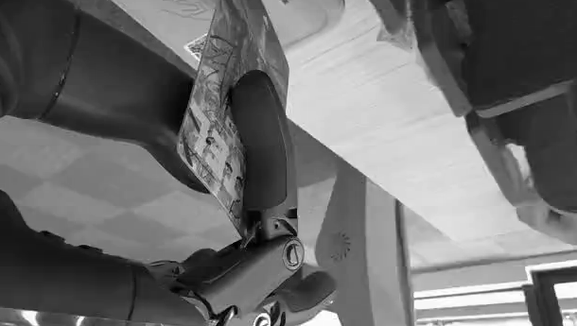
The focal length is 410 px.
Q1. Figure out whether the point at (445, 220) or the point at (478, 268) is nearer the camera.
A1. point at (445, 220)

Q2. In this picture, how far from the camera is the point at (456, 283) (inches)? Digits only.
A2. 122.1

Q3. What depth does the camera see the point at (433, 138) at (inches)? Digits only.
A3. 13.1

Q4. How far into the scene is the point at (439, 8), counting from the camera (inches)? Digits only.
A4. 4.3

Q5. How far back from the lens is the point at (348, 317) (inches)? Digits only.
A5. 46.2

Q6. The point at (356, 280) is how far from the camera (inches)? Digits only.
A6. 47.8

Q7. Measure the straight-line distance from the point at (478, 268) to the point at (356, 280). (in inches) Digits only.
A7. 89.6

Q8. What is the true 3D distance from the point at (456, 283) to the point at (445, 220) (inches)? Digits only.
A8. 116.6

